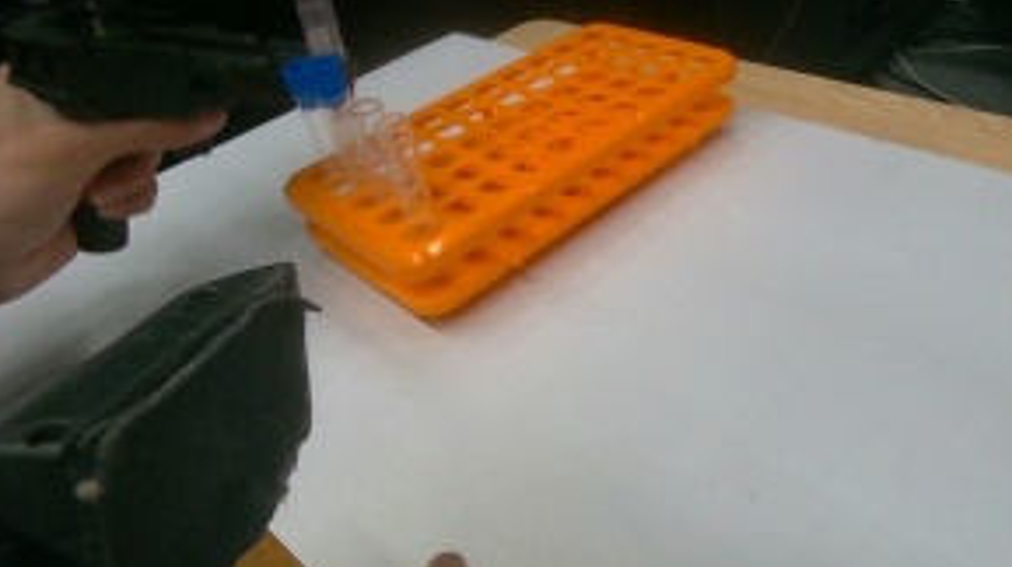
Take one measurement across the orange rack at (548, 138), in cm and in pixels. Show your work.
Actual span ≈ 24.7 cm
Edges: (337, 260), (729, 59)
Apparent span = sqrt((729 - 337)^2 + (260 - 59)^2) = 441 px
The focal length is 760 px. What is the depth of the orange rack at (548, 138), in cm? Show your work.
Distance = focal length * actual span / apparent span = 760 * 24.7 / 441 = 42.6 cm
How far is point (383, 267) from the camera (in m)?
0.345
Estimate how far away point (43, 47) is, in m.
0.297
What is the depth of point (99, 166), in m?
0.330
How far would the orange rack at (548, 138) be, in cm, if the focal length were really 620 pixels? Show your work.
Distance = focal length * actual span / apparent span = 620 * 24.7 / 441 = 34.7 cm
